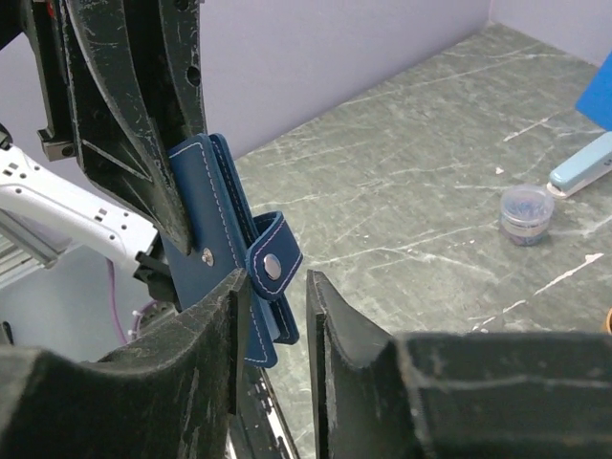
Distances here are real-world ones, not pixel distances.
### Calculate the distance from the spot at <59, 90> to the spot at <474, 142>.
Around 62.1 cm, point to point.

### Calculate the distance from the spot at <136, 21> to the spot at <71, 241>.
Around 70.8 cm, point to point.

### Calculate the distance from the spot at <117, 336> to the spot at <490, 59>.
Around 81.8 cm, point to point.

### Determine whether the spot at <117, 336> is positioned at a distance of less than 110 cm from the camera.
yes

